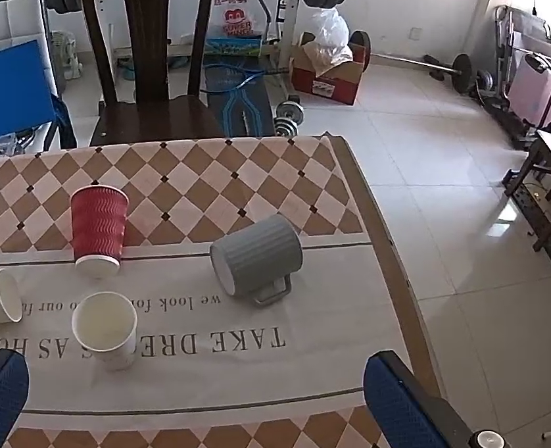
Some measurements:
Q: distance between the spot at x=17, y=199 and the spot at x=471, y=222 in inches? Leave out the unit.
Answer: 73.7
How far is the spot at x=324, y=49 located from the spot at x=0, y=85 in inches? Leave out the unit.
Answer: 63.8
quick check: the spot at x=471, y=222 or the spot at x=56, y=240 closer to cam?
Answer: spot at x=56, y=240
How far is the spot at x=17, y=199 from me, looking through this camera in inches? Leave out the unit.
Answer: 23.8
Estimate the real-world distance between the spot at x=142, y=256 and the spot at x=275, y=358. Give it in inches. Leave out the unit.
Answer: 9.6
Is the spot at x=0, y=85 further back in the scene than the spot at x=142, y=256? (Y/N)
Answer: Y.
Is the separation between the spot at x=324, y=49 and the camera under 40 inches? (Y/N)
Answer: N.
